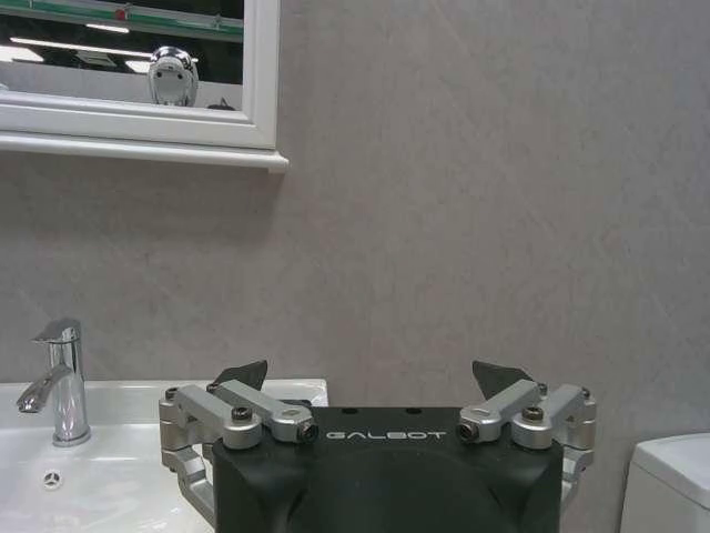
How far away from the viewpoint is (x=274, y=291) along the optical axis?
732mm

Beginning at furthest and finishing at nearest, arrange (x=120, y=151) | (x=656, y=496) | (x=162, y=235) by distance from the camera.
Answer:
(x=656, y=496) > (x=162, y=235) > (x=120, y=151)

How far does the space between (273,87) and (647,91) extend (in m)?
0.67

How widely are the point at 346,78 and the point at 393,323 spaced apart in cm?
41.9

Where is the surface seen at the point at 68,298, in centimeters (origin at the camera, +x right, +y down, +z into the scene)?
(-44.7, 4.7, 68.6)

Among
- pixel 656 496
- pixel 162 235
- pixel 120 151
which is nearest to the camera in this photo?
pixel 120 151

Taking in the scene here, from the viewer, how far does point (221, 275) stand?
2.345ft

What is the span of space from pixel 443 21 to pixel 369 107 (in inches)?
7.28

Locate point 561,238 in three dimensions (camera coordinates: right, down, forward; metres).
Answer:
(0.390, -0.056, 0.791)

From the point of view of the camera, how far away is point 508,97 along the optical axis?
0.74 meters

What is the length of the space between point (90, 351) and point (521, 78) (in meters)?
0.85

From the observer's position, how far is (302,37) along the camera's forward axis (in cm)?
67.5

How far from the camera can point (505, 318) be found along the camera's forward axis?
0.80 metres

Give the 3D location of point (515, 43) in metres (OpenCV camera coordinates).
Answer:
(0.280, -0.379, 0.726)

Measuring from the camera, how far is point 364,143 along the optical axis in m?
0.71

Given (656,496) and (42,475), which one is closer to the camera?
(42,475)

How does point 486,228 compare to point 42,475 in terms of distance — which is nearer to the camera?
point 42,475

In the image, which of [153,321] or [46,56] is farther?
[153,321]

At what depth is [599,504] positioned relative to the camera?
0.89m

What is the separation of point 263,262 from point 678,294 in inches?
31.52

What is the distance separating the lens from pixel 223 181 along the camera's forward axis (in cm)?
69.1

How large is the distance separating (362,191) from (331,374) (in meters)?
0.33

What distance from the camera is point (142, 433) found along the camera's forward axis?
0.69m
